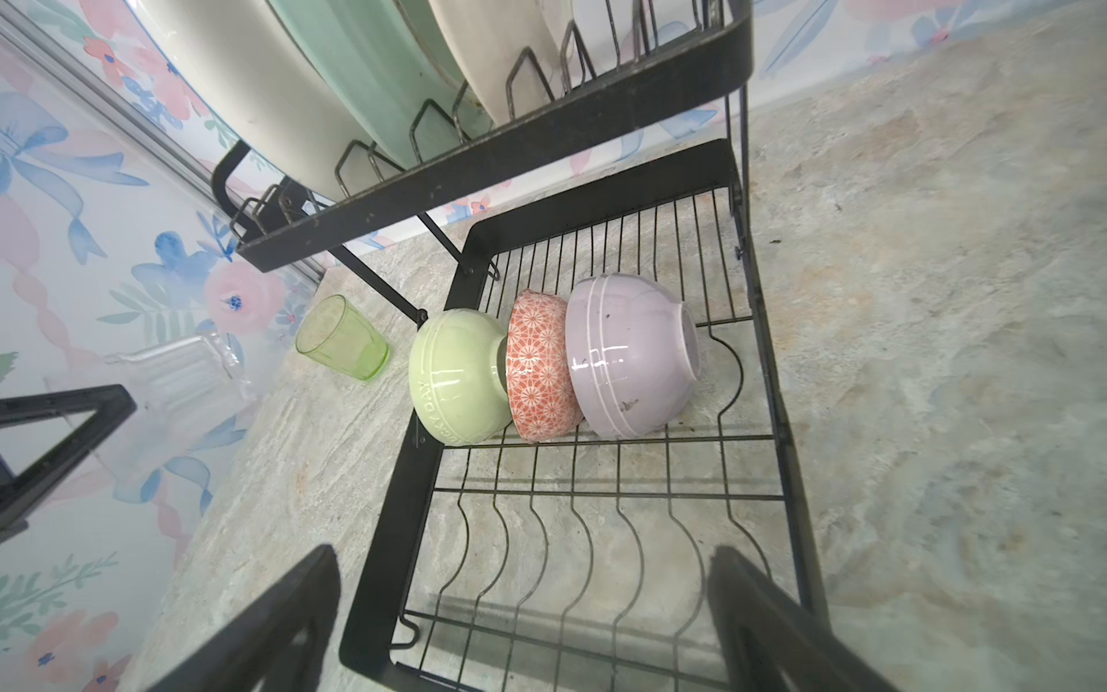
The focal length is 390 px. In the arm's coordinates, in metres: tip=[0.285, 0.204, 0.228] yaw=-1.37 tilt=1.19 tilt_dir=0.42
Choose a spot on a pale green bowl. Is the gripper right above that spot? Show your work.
Pale green bowl: pixel (455, 366)
Spot straight below the gripper: (680, 629)
Error right in the image ≈ -0.109 m
Error up in the image ≈ 0.153 m
Image right, in the arm's axes = (cos(yaw), sin(yaw)) = (cos(-1.37), sin(-1.37)) = (0.199, -0.980)
Image up, in the arm's axes = (-sin(yaw), cos(yaw)) = (0.980, 0.199)
Move = error right · image right + error up · image up = -0.109 · (0.199, -0.980) + 0.153 · (0.980, 0.199) = (0.128, 0.137) m
Goal = tip + move = (0.285, 0.204) + (0.128, 0.137) = (0.413, 0.341) m
Distance to move = √(0.128² + 0.137²) = 0.187 m
Lined up (within 0.02 m)? 0.187 ≥ 0.02, so no
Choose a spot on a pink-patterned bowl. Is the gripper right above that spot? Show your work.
Pink-patterned bowl: pixel (548, 414)
Spot straight below the gripper: (680, 629)
Error right in the image ≈ -0.047 m
Error up in the image ≈ 0.113 m
Image right, in the arm's axes = (cos(yaw), sin(yaw)) = (cos(-1.37), sin(-1.37)) = (0.199, -0.980)
Image up, in the arm's axes = (-sin(yaw), cos(yaw)) = (0.980, 0.199)
Move = error right · image right + error up · image up = -0.047 · (0.199, -0.980) + 0.113 · (0.980, 0.199) = (0.101, 0.069) m
Goal = tip + move = (0.285, 0.204) + (0.101, 0.069) = (0.386, 0.273) m
Distance to move = √(0.101² + 0.069²) = 0.122 m
Lined up (within 0.02 m)? 0.122 ≥ 0.02, so no
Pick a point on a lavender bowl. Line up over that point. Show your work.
Lavender bowl: pixel (632, 349)
Spot straight below the gripper: (680, 629)
Error right in the image ≈ 0.022 m (as if seen from straight overhead; perspective puts the point's pixel left of the landing spot)
Error up in the image ≈ 0.122 m
Image right, in the arm's axes = (cos(yaw), sin(yaw)) = (cos(-1.37), sin(-1.37)) = (0.199, -0.980)
Image up, in the arm's axes = (-sin(yaw), cos(yaw)) = (0.980, 0.199)
Move = error right · image right + error up · image up = 0.022 · (0.199, -0.980) + 0.122 · (0.980, 0.199) = (0.124, 0.003) m
Goal = tip + move = (0.285, 0.204) + (0.124, 0.003) = (0.409, 0.207) m
Distance to move = √(0.124² + 0.003²) = 0.124 m
Lined up already (within 0.02 m)? 0.124 ≥ 0.02, so no
